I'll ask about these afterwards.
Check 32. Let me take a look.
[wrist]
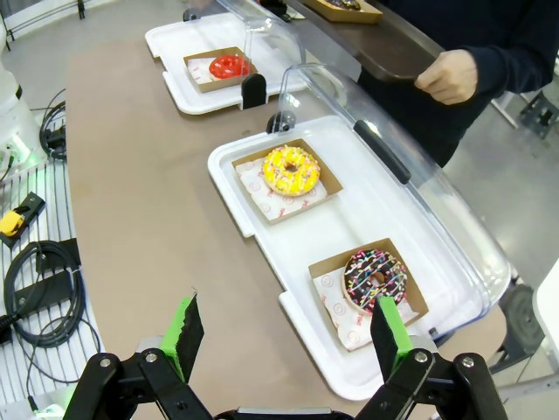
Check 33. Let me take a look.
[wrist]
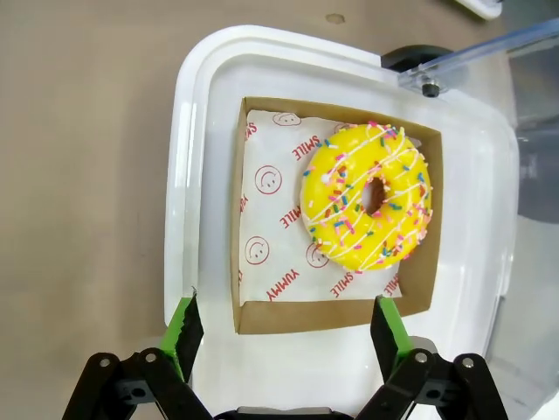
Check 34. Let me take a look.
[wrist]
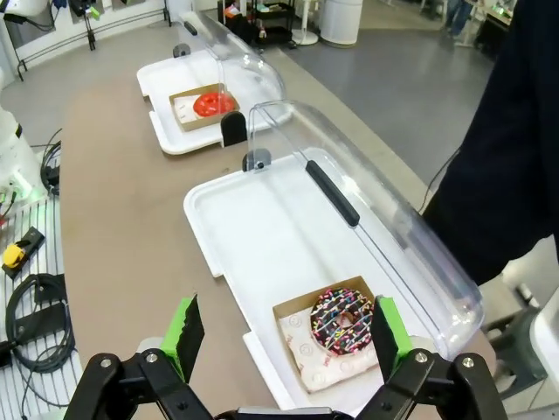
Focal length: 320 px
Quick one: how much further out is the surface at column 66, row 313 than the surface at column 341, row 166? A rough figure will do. 17 cm
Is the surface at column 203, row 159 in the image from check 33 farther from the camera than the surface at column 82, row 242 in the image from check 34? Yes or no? no
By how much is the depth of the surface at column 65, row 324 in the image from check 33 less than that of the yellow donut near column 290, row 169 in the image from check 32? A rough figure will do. 35 cm
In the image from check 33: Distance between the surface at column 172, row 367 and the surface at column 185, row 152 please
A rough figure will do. 11 cm
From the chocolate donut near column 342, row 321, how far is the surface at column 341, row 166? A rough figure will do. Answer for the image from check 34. 20 cm
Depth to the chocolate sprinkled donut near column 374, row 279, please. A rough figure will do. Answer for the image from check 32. 42 cm
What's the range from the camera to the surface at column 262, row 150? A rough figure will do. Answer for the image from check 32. 56 cm
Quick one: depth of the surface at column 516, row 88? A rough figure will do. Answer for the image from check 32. 40 cm
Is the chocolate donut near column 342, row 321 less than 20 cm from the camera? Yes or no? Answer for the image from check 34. no
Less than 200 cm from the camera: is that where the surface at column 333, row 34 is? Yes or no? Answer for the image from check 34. no
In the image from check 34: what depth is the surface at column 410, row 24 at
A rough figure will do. 395 cm
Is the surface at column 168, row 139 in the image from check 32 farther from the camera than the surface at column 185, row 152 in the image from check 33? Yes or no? yes
